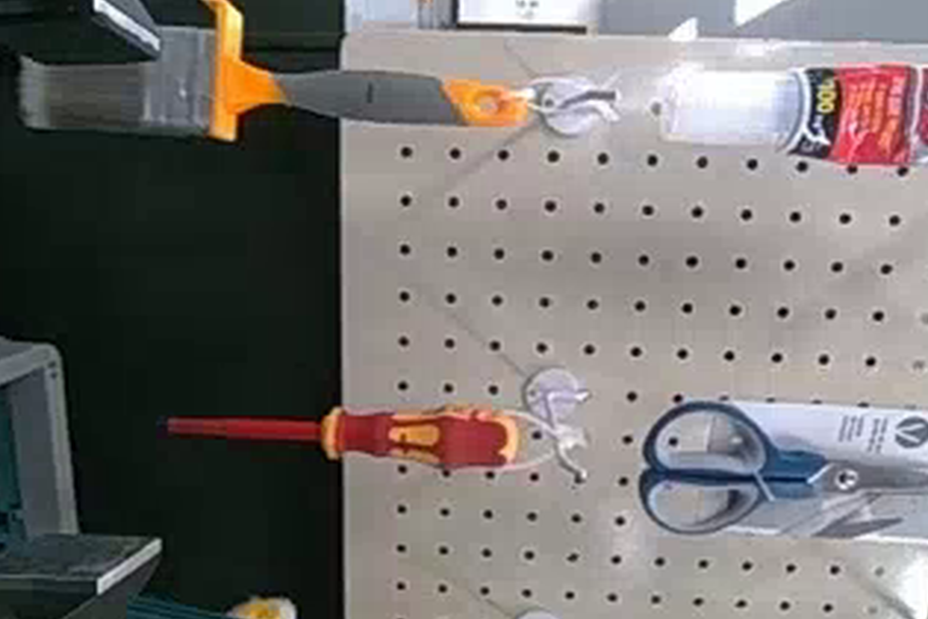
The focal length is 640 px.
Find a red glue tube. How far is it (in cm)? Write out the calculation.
Position in the image: (879, 113)
Edges: (877, 162), (879, 65)
Apparent size = sqrt((879 - 877)**2 + (162 - 65)**2) = 97 px
Real size ~ 4.2 cm
Depth = focal length * real size / apparent size = 640 * 4.2 / 97 = 27.7 cm
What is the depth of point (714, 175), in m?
0.372
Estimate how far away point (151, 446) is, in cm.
44.0
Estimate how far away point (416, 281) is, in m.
0.394
